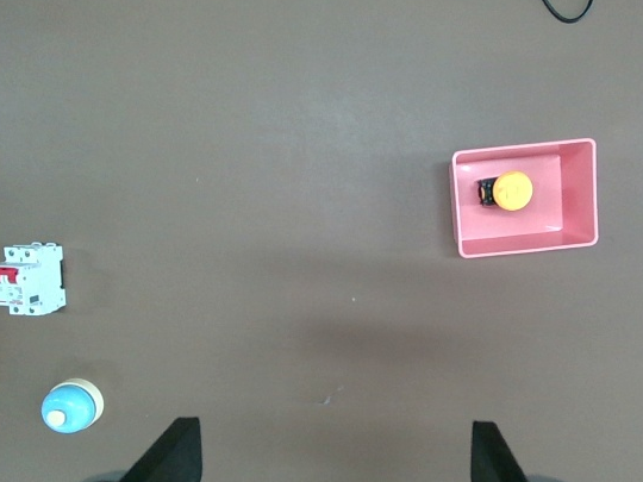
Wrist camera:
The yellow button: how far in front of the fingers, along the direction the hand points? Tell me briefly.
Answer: 30.2 centimeters forward.
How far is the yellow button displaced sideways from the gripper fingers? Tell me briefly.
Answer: Best guess: 15.3 centimeters right.
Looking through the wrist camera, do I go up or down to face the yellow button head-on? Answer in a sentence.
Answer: It has to go up to point at the yellow button.
